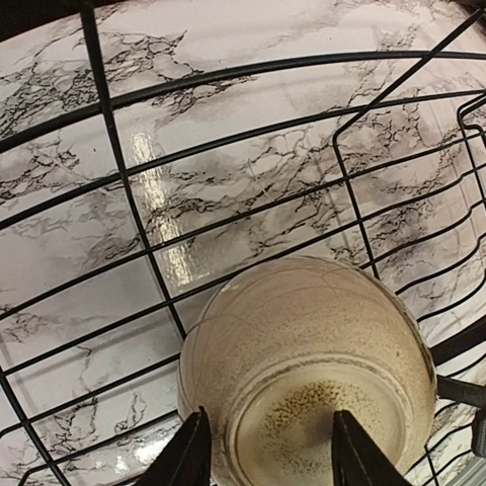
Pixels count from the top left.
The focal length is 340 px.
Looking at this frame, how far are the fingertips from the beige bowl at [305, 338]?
~1.2 inches

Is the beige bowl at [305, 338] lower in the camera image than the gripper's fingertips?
no

